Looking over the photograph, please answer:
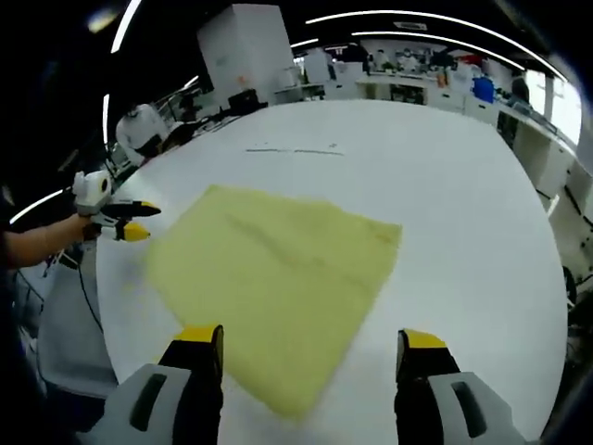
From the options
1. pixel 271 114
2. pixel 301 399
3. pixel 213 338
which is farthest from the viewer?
pixel 271 114

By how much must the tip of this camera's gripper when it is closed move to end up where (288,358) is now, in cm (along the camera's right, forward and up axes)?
(-2.7, 1.9, -4.7)

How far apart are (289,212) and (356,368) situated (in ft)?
0.677

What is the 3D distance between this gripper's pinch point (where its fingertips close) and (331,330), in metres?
0.039

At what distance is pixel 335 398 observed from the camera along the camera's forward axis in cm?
11.7

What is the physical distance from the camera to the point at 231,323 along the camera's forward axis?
0.178 meters

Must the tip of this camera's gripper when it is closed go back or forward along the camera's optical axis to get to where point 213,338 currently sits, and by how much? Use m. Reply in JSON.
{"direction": "back", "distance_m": 0.046}

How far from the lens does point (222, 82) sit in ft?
6.957

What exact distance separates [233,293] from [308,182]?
0.208 meters

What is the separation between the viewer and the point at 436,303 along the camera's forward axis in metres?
0.147

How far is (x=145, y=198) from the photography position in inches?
20.25

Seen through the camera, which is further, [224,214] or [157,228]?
[157,228]

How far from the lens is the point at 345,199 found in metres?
0.266

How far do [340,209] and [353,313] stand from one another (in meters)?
0.140

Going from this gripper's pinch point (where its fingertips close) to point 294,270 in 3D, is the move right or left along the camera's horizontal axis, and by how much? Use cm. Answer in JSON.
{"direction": "left", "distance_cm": 2.4}

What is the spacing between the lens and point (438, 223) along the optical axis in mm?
205

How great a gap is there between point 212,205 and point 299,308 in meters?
0.264

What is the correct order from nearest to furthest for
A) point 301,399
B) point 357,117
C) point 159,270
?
point 301,399, point 159,270, point 357,117

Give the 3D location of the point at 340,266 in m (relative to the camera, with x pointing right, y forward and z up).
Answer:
(0.034, 0.196, -0.028)

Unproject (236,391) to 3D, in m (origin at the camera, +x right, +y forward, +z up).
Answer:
(-0.063, 0.130, -0.138)

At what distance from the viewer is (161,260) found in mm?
267

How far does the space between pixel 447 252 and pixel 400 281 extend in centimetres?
7.1

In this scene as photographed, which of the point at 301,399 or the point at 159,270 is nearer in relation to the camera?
the point at 301,399

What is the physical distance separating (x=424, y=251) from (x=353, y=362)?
13.6 centimetres

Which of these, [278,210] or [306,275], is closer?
[306,275]

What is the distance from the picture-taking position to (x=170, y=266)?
251 millimetres

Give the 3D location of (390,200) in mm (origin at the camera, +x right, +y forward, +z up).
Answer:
(114, 248, 52)
